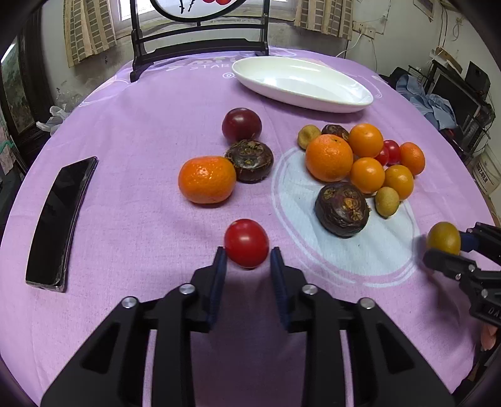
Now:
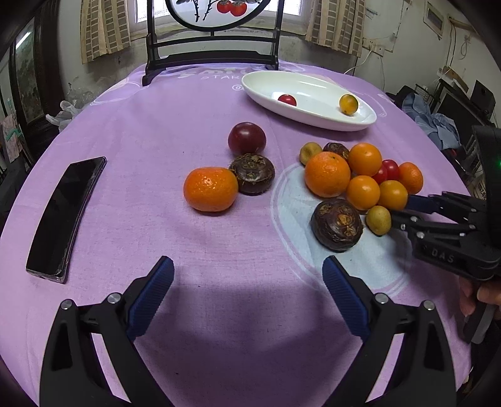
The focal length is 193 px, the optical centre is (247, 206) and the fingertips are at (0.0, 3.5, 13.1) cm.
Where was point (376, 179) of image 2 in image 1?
[379, 161]
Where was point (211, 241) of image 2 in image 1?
[212, 235]
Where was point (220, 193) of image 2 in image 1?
[217, 183]
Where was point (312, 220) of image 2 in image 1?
[316, 206]
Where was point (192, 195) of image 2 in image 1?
[188, 188]
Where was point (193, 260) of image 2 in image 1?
[194, 257]
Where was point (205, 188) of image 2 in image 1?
[201, 178]
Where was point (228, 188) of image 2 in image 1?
[225, 177]
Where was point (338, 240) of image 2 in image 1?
[345, 226]
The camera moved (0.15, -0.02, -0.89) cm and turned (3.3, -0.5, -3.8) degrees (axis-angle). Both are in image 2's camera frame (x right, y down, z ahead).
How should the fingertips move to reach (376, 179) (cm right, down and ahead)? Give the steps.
In image 1: (379, 161)
Lens distortion: too large to triangulate
Estimated depth ~ 18.0 cm
Right of the camera ~ 14.4 cm
Down from the camera ~ -3.0 cm
Offset = (right, down, depth) - fingertips = (14.4, -3.0, 18.0) - (0.0, 3.5, 13.1) = (14.4, -6.5, 4.9) cm
Would closing now pinch that exact spot? no
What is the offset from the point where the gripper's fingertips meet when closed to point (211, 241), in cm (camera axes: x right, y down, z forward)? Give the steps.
In image 1: (212, 235)
Lens distortion: small
Without the rotation = (212, 235) rotated by (-3.3, 0.5, 3.8) degrees = (211, 244)
Shift in y = 244 - 241 = 3 px, too small to triangulate
Estimated depth ~ 14.3 cm
Right of the camera = (x - centre x) * depth / focal length = (211 - 247) * 14.3 / 193 = -2.7 cm
Down from the camera = (y - centre y) * depth / focal length = (241 - 206) * 14.3 / 193 = 2.6 cm
Offset = (right, down, depth) - fingertips = (-2.7, 2.6, 14.3) - (0.0, 3.5, 13.1) = (-2.7, -0.9, 1.2) cm
Would closing now pinch that exact spot? maybe
